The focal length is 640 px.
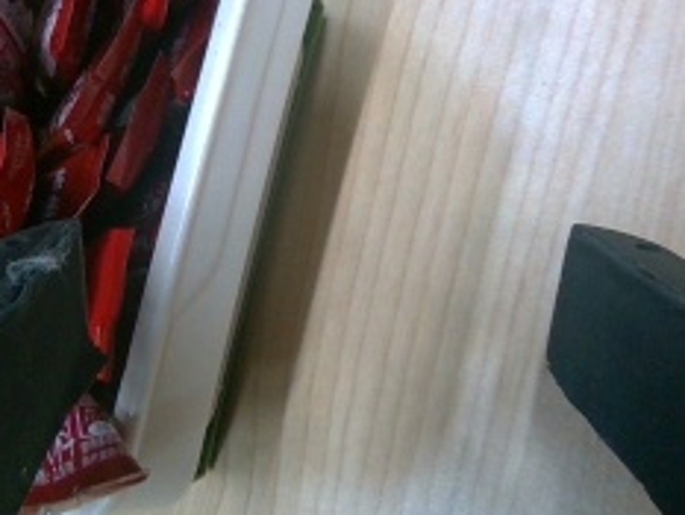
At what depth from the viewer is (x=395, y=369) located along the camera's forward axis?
15.7 centimetres

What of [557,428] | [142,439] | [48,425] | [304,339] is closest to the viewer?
[48,425]

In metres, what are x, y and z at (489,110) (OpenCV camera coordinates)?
(0.034, -0.034, 0.154)

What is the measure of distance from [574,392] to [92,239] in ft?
0.277

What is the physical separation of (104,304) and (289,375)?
74mm

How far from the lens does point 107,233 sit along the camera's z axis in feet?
0.370

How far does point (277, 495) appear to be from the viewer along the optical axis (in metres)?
0.170

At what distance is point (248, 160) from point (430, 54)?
6.7 cm

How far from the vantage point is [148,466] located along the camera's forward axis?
0.115m

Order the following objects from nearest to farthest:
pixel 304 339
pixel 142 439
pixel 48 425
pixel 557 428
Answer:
pixel 48 425 → pixel 142 439 → pixel 557 428 → pixel 304 339

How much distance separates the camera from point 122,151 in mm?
113

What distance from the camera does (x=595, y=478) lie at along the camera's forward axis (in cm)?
12.7

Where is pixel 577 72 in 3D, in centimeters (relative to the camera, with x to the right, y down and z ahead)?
(5.0, -4.0, 14.3)

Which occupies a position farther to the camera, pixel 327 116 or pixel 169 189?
pixel 327 116

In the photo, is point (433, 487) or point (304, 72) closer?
point (433, 487)

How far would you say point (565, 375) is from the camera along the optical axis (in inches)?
4.07

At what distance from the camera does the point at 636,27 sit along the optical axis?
0.137 meters

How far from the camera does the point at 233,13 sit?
116mm

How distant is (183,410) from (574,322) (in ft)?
0.235

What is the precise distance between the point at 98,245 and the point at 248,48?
4.7cm

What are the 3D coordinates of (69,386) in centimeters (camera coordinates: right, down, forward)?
(-3.6, 1.7, 8.2)

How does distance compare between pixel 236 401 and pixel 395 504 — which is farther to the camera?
pixel 236 401
